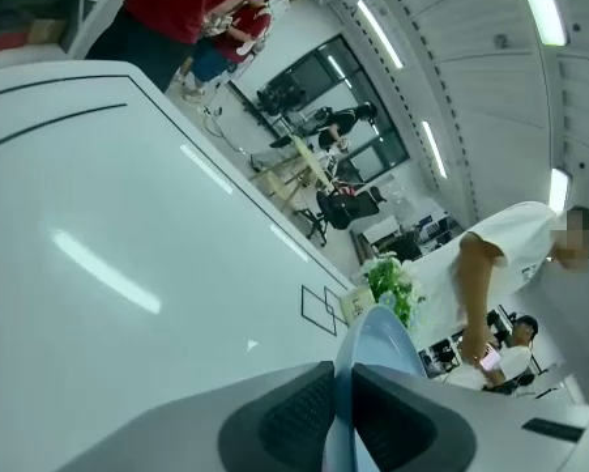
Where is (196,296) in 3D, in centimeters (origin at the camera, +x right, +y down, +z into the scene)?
(-10.0, 5.7, 19.0)

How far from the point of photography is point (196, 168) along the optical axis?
0.306 m

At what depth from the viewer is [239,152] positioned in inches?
98.26

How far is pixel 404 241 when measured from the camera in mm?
2743

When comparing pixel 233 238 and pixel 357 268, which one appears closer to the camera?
pixel 233 238

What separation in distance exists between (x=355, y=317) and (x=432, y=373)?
8.085ft

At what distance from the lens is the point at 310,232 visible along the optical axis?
2.821 metres

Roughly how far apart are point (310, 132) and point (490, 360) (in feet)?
8.196

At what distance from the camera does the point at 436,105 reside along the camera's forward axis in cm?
231.5

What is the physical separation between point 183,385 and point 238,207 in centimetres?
26.5

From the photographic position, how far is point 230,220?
0.304m

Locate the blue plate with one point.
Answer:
(380, 343)

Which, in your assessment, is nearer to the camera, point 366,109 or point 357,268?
point 366,109

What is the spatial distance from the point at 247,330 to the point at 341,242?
3895mm

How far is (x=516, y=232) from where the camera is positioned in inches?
13.14

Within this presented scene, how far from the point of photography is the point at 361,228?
5.319m

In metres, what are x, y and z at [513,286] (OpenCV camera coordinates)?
(0.705, 0.143, 0.384)

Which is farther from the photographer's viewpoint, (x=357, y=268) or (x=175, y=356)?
(x=357, y=268)
